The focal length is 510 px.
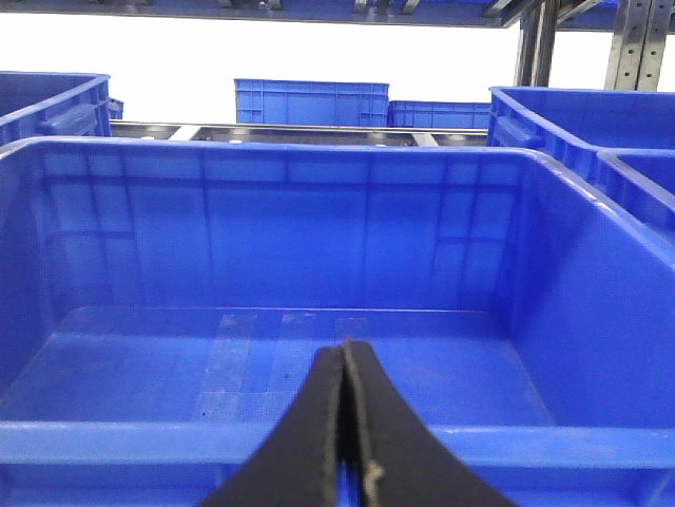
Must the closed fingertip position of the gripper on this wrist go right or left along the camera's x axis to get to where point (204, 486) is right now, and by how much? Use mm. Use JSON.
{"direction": "left", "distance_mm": 43}

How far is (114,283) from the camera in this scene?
17.83 inches

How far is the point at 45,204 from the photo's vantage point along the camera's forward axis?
0.410m

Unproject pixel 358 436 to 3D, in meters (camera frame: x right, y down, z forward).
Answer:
(0.003, 0.031, 0.082)

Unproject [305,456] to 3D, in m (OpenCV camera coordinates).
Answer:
(-0.005, 0.030, 0.073)

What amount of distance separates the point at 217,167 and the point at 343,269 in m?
0.136

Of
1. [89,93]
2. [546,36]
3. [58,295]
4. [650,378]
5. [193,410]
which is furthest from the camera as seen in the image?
[546,36]

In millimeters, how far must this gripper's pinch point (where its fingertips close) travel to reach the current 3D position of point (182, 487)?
80

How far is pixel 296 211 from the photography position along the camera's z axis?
1.392ft

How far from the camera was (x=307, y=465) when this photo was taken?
0.232 ft

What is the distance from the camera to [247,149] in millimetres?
402

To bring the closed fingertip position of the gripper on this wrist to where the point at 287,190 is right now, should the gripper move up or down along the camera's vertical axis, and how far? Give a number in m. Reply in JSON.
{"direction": "up", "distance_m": 0.074}

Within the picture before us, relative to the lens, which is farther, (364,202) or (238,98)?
(238,98)

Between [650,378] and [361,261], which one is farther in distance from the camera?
[361,261]

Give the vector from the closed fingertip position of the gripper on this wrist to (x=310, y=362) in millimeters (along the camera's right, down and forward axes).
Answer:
(-25, 62, 288)

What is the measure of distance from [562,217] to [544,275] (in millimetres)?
47

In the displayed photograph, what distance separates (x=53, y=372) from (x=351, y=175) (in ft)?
0.881

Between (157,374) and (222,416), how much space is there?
7.2 cm

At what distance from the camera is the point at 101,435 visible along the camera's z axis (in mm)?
153

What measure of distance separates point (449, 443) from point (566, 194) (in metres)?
0.253

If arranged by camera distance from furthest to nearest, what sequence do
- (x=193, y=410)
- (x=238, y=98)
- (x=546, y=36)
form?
1. (x=546, y=36)
2. (x=238, y=98)
3. (x=193, y=410)

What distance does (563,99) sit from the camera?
0.672m

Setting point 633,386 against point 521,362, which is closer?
point 633,386

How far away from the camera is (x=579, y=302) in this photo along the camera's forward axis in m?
0.333

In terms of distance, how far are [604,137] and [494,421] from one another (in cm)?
48.9

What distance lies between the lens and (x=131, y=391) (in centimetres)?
36.7

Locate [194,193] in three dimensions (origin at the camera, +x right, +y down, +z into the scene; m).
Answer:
(-0.118, -0.039, 0.417)
